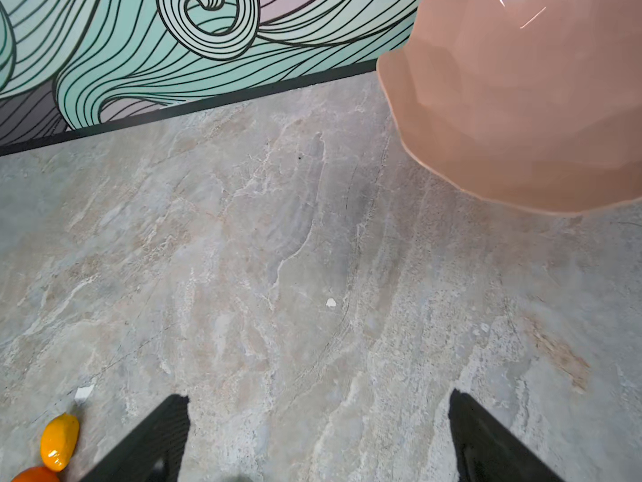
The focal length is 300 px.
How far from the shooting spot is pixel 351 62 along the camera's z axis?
1.294 ft

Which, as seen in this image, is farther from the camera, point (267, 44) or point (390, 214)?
point (267, 44)

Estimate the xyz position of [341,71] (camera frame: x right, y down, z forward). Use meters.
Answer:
(0.026, -0.205, 0.390)

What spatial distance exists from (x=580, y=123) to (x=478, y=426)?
1.026 ft

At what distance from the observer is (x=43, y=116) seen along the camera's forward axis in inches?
17.12

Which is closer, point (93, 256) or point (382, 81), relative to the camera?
point (382, 81)

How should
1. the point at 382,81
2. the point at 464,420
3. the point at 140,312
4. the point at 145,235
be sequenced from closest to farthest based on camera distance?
the point at 464,420, the point at 382,81, the point at 140,312, the point at 145,235

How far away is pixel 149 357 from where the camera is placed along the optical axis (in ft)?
0.917

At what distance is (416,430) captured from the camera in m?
0.222

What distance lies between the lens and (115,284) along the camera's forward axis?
31.7cm

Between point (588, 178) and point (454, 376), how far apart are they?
7.17 inches

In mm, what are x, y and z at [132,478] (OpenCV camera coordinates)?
(-42, 49, 66)

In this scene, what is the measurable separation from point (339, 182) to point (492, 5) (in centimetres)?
22.0

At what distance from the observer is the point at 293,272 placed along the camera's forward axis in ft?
0.934

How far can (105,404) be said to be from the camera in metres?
0.271

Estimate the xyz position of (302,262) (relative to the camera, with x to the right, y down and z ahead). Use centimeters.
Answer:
(-1.7, 1.9, 28.7)

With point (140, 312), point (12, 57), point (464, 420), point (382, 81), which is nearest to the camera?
point (464, 420)

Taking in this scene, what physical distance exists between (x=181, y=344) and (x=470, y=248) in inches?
10.70

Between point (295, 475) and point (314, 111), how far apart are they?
1.088 feet

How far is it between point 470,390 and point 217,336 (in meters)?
0.211

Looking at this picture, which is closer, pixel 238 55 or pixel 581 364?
pixel 581 364

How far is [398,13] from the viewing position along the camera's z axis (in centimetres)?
35.1

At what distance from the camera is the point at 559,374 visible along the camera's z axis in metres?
0.218
